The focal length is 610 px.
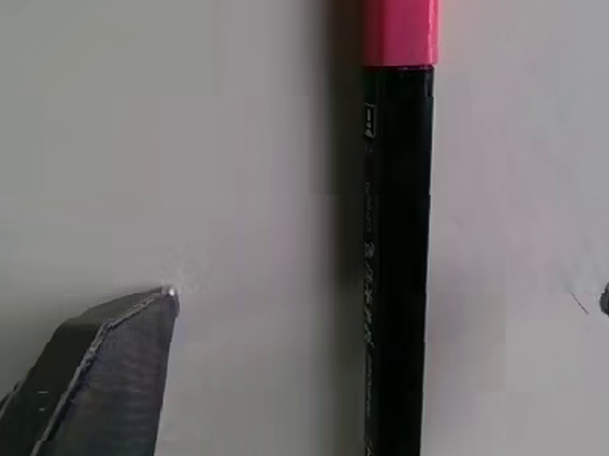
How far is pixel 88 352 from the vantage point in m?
0.07

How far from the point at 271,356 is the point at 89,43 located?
0.06 meters

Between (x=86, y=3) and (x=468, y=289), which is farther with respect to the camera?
(x=468, y=289)

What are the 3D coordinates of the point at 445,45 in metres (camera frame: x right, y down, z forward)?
(0.024, -0.031, 0.104)

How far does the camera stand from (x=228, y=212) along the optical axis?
0.339ft

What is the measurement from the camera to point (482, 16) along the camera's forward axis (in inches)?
4.09

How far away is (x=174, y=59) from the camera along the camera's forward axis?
3.74 inches

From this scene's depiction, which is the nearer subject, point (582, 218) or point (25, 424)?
point (25, 424)

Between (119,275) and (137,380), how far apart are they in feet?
0.09

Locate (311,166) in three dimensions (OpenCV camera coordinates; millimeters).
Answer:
(1, -10, 104)

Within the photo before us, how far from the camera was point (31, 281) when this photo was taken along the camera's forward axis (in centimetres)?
9.7

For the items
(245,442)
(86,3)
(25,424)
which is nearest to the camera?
(25,424)

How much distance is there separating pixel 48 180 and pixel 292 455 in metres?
0.07

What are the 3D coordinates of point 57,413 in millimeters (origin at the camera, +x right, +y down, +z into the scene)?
(-25, 19, 60)

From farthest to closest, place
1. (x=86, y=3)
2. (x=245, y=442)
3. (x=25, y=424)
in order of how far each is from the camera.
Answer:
(x=245, y=442)
(x=86, y=3)
(x=25, y=424)

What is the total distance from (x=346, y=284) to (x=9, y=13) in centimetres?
7.0

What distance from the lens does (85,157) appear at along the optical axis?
0.314 feet

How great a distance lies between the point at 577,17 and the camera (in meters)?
0.11

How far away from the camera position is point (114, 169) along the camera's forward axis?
0.10 meters

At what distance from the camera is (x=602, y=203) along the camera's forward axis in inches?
4.86

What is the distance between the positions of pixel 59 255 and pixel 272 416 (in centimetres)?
5.2
